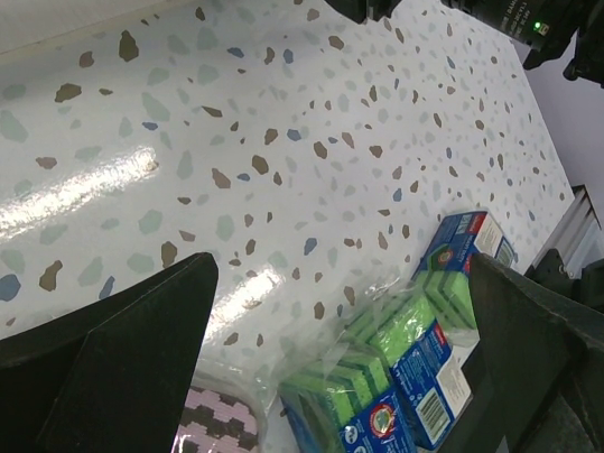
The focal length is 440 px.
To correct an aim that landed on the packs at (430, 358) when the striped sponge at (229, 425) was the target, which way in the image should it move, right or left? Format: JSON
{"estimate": "left"}
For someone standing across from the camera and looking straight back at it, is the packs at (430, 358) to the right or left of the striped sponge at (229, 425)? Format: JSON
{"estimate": "left"}
